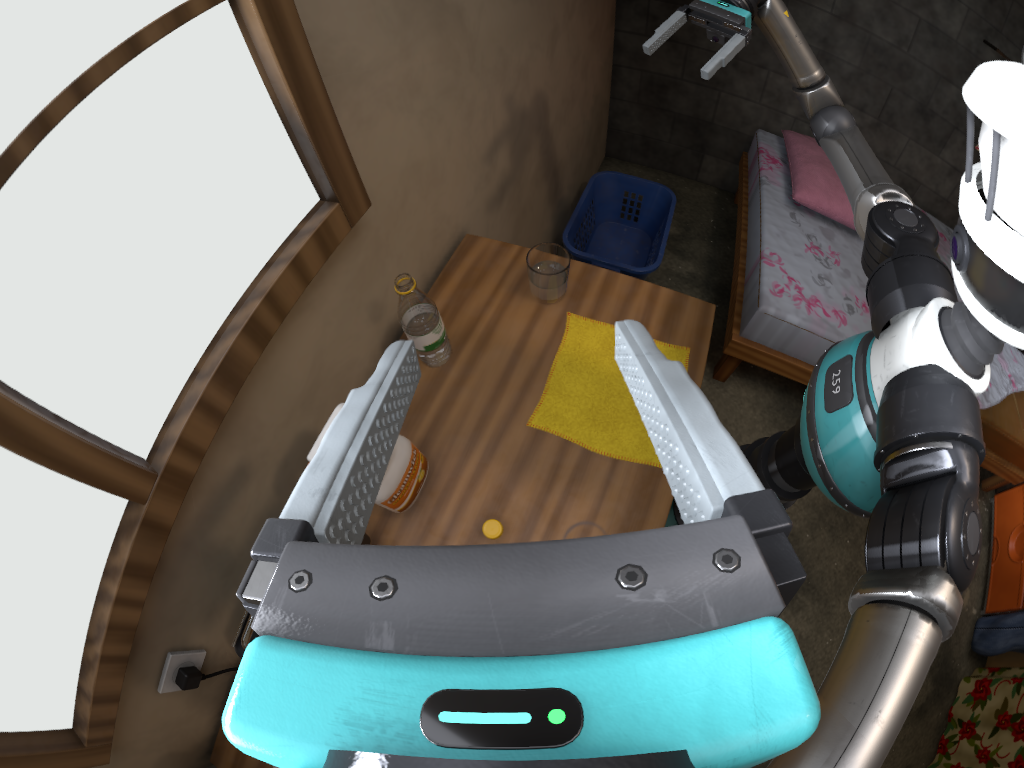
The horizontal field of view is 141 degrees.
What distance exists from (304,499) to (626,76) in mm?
2297

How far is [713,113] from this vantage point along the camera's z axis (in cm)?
161.1

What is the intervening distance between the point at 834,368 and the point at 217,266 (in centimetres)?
69.6

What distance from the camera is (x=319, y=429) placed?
0.637 m

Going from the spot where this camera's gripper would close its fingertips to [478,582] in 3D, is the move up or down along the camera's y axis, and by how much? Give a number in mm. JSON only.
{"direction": "down", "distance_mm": 44}

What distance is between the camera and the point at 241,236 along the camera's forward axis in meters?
0.371

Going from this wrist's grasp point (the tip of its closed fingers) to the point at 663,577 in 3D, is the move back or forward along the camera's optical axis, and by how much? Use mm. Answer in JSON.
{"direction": "back", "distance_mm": 115}

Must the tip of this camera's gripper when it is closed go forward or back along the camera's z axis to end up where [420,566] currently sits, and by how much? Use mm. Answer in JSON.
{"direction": "back", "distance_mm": 108}

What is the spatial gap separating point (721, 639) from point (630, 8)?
2.211 meters

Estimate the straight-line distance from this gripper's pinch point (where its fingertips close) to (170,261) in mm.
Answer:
372

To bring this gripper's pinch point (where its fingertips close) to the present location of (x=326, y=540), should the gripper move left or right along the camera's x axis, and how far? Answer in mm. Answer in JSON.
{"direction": "left", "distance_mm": 42}

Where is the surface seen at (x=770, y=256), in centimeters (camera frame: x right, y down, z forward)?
(86.5, -42.7, 116.2)

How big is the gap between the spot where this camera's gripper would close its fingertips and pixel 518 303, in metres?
0.639

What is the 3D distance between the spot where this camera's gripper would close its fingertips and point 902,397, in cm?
34.9

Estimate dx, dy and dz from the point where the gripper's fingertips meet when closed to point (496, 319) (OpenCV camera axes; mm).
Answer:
(-31, -107, 611)

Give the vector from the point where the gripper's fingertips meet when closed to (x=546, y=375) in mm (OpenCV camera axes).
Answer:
(58, 0, 553)

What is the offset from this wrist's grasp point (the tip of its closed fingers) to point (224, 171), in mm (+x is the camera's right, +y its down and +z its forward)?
(-295, -202, 147)

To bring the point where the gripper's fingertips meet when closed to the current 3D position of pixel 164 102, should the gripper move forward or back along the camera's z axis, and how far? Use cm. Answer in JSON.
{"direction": "forward", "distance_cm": 4.6}

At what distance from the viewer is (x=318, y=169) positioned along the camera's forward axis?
41.0cm

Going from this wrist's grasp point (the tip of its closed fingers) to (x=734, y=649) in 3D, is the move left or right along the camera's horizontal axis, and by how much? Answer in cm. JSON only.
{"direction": "right", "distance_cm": 2.7}
